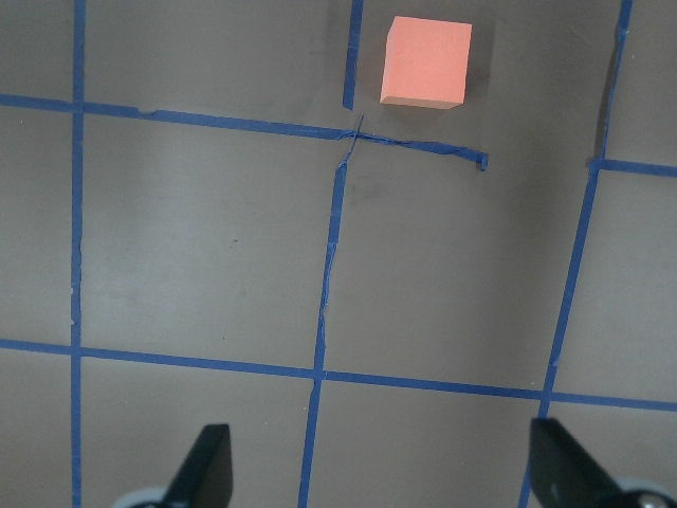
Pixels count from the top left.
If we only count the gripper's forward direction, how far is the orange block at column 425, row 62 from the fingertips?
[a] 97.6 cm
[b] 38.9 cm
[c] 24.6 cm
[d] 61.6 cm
[c]
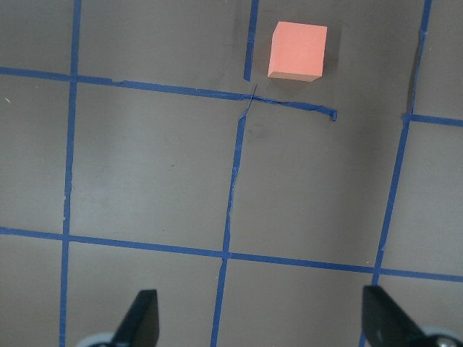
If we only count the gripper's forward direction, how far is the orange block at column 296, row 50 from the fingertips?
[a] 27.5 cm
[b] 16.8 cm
[a]
